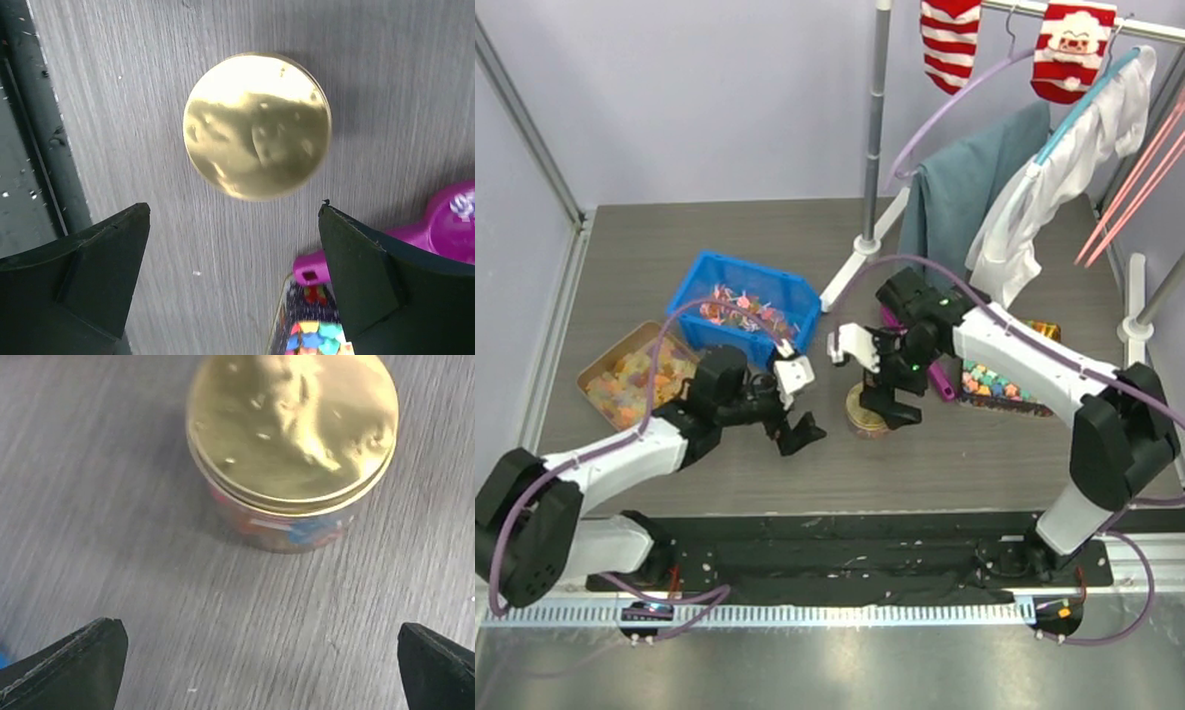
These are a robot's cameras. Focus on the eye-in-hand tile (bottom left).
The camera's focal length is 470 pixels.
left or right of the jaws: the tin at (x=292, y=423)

right

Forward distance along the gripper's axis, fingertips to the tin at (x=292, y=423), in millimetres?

75

